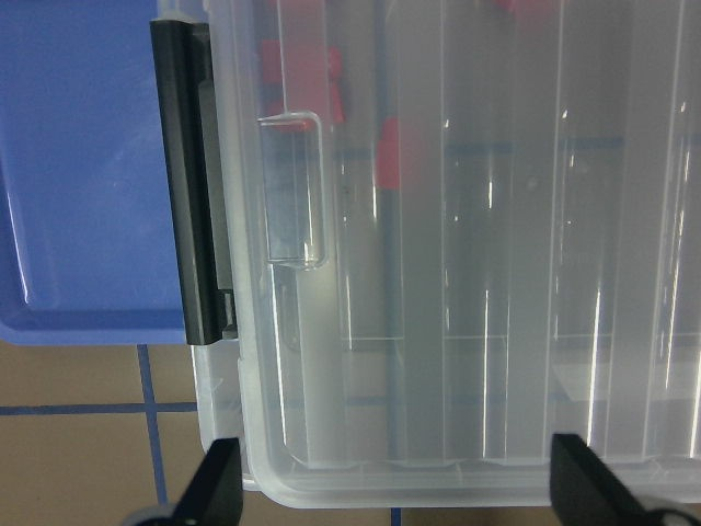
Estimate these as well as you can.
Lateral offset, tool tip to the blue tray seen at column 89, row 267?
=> 0.26 m left
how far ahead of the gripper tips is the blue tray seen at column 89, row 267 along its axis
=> 0.31 m
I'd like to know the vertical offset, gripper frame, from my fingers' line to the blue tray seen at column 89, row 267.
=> 0.02 m up
